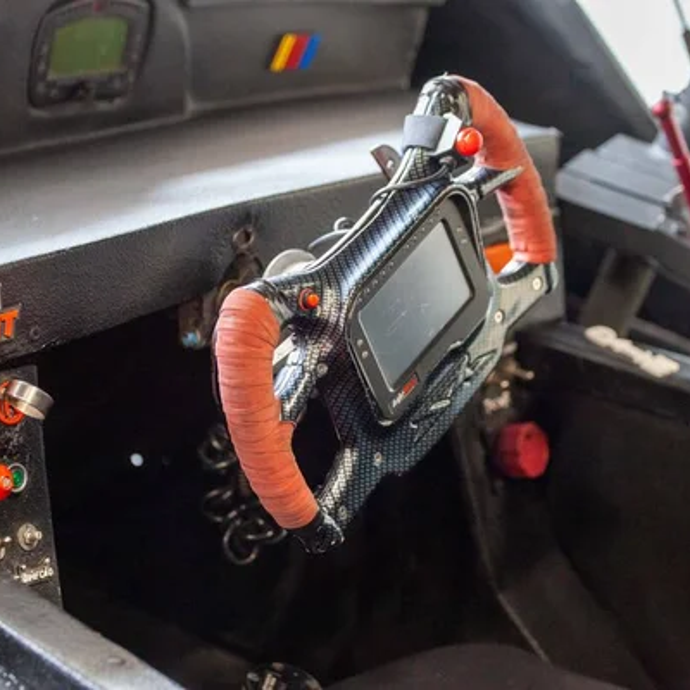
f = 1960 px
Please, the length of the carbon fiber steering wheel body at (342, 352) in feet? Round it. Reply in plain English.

Somewhere around 1 ft.

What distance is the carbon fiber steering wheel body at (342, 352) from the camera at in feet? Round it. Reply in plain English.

It's 4 ft away.

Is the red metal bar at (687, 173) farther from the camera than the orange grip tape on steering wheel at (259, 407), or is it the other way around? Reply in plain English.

The red metal bar is further away.

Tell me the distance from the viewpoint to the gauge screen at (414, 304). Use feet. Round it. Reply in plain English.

I'd estimate 4 ft.

